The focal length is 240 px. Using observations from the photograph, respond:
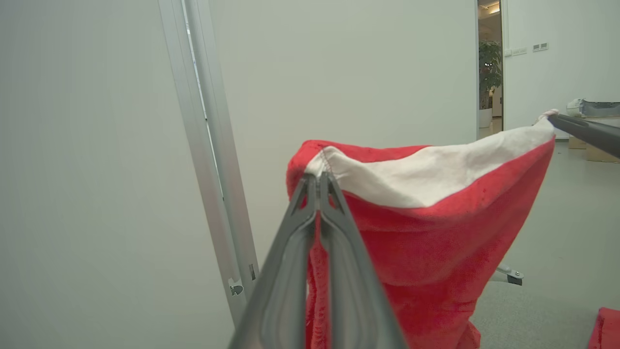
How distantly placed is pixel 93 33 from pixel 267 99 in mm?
259

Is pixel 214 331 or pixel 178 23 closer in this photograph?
pixel 178 23

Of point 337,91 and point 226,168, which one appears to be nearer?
point 226,168

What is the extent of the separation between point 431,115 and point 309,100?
45.7 centimetres

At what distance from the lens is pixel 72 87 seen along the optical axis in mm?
286

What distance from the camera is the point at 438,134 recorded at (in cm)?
77.6

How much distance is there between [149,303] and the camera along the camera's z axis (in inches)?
14.21

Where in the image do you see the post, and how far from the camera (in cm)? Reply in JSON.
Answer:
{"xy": [213, 169], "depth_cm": 39.8}

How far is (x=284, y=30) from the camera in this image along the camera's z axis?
1.481 ft

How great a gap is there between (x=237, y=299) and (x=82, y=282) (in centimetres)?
24.3

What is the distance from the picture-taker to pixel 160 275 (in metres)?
0.366

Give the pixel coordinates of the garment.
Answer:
[436,243]

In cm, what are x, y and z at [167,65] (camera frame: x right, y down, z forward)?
(-21.2, -14.8, 34.3)

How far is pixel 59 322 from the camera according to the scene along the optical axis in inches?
11.74

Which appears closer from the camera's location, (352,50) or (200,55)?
(200,55)

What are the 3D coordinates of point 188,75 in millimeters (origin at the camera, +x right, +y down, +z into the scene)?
(-188, -140, 360)

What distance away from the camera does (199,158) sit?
15.08 inches

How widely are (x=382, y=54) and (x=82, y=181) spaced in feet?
2.132

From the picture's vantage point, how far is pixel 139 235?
0.346m
